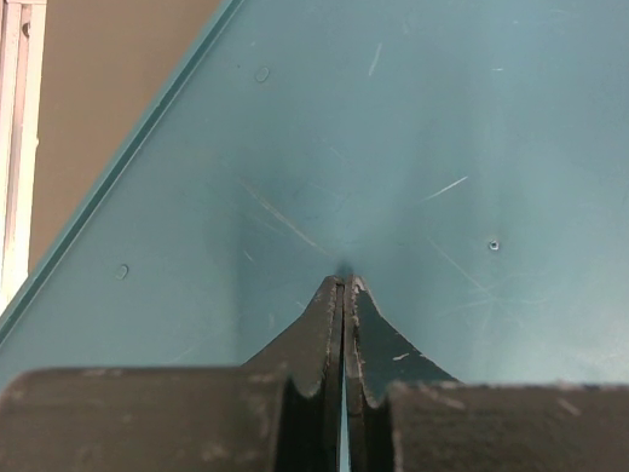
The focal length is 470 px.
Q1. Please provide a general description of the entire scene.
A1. A flat, teal surface with numerous scratches and a few small round marks fills most of the view. Dark gripper jaws extend into the frame from the bottom and meet near the centre. A brown area and a pale strip are visible at the upper left, beyond the edge of the surface.

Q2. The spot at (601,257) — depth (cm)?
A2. 14

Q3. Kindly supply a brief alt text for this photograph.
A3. Dark gripper jaws are positioned over a scratched teal surface.

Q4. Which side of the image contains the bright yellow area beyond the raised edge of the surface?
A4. The area is brown, at the upper left.

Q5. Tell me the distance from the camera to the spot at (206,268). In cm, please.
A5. 16

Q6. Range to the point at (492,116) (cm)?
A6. 15

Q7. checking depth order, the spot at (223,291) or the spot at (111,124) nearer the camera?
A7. spot at (223,291)

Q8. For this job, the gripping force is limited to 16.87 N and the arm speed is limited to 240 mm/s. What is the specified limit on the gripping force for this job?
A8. The gripping force is limited to 16.87 N.

